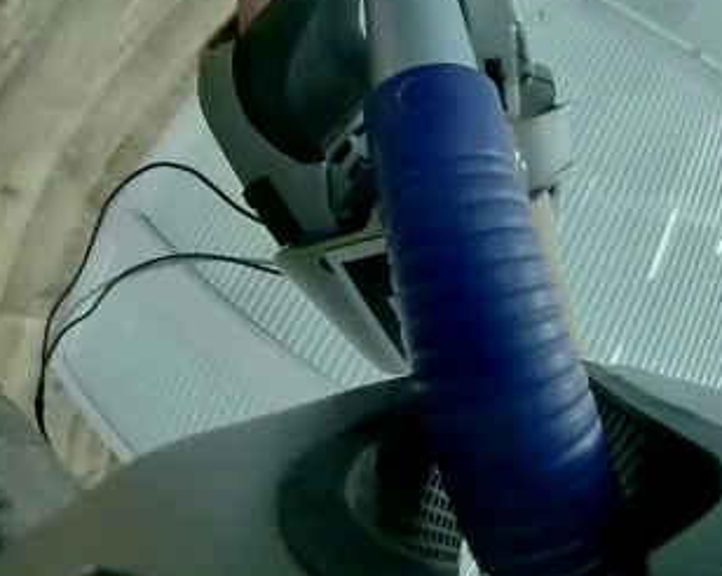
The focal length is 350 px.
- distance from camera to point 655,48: 23.1 inches
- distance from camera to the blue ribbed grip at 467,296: 2.9 inches
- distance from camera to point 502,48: 4.5 inches
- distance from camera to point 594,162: 25.7 inches
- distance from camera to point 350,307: 5.3 inches
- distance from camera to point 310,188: 4.4 inches
